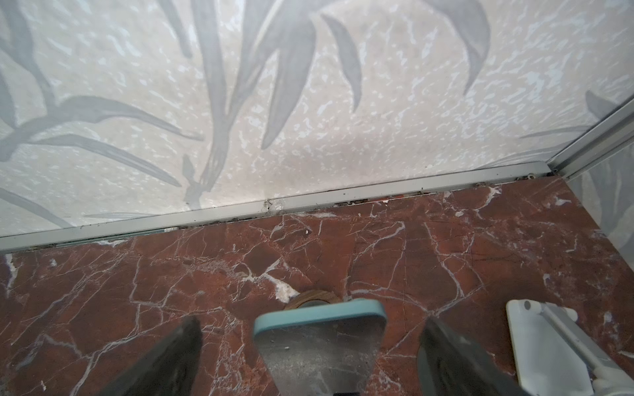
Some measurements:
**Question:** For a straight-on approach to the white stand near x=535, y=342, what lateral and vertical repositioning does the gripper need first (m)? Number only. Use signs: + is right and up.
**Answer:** (0.247, -0.149)

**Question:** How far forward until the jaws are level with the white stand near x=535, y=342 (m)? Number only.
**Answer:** 0.086

